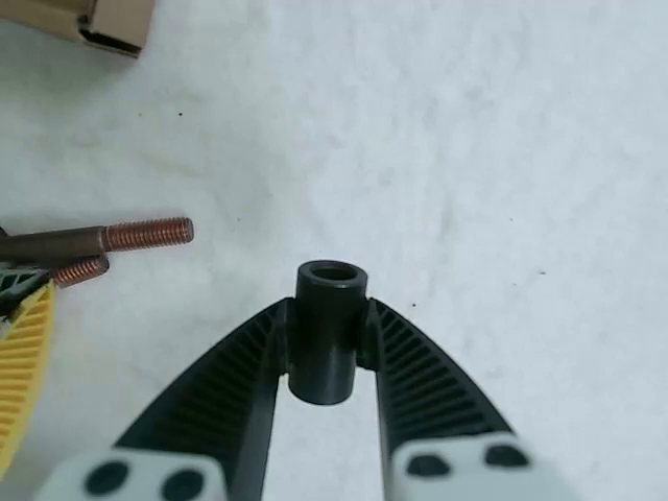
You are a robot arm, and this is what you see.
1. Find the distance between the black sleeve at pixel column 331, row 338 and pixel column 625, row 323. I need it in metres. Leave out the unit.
0.126
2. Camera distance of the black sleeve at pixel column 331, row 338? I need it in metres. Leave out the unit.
0.125
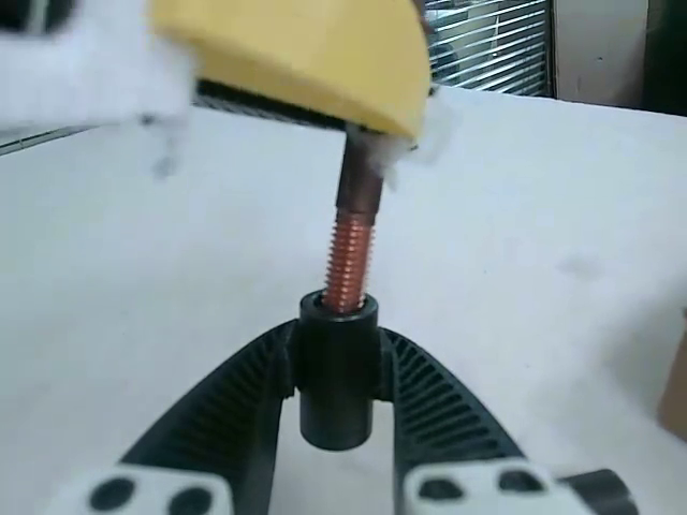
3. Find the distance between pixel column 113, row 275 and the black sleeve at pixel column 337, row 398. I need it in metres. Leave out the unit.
0.209
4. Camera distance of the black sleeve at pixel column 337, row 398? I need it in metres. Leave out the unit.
0.114
